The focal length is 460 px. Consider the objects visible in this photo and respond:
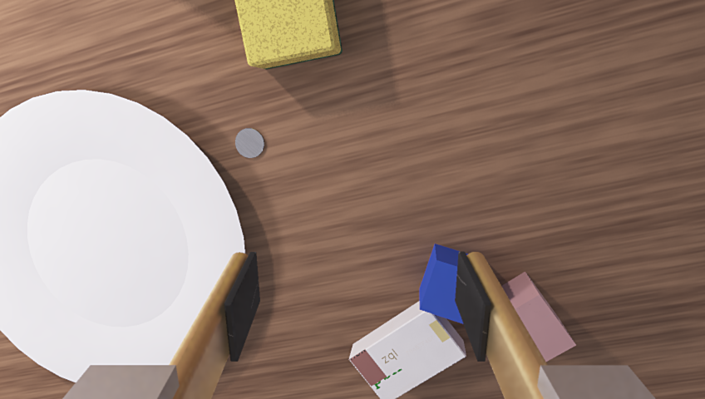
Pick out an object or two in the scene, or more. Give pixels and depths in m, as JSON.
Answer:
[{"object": "coin", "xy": [249, 142], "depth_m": 0.354}, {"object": "block", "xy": [538, 317], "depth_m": 0.307}, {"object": "box", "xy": [406, 352], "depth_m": 0.346}, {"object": "cube", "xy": [441, 284], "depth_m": 0.317}, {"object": "plate", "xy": [105, 232], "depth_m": 0.385}]

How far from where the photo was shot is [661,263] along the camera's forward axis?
13.03 inches

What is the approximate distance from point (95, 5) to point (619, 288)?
445 millimetres

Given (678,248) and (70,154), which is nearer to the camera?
(678,248)

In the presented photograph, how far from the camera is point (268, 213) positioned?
1.200 ft

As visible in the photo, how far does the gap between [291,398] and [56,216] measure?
0.822ft

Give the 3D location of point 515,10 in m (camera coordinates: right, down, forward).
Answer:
(0.109, -0.127, 0.311)

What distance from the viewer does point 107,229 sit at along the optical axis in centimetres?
38.4

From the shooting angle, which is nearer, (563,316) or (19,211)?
(563,316)

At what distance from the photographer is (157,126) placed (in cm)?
34.8

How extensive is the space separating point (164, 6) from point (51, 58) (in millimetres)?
105

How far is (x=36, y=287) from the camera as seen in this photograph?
15.89 inches

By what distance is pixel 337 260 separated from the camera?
1.199 feet

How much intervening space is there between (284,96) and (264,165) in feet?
0.180

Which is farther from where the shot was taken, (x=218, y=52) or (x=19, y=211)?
(x=19, y=211)

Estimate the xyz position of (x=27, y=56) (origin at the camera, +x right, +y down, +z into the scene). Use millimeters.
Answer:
(-258, -114, 368)

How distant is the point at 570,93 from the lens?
317mm

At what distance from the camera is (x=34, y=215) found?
0.392 meters
